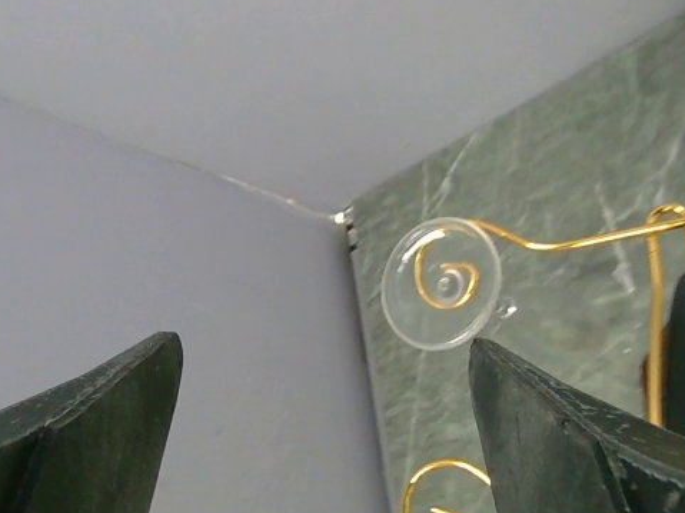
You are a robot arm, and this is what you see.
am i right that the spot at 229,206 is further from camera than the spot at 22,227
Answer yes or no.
Yes
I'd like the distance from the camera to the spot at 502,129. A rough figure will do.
Approximately 59 cm
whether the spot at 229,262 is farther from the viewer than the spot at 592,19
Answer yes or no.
Yes
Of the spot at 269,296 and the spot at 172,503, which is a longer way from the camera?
The spot at 269,296
